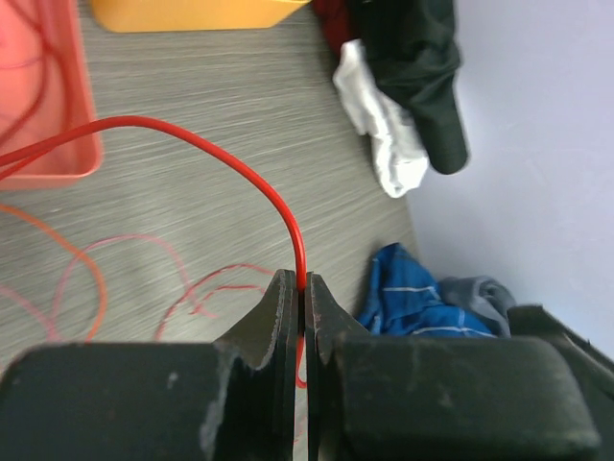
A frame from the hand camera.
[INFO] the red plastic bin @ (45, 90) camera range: 25.4 cm
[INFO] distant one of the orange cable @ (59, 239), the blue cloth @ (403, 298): the blue cloth
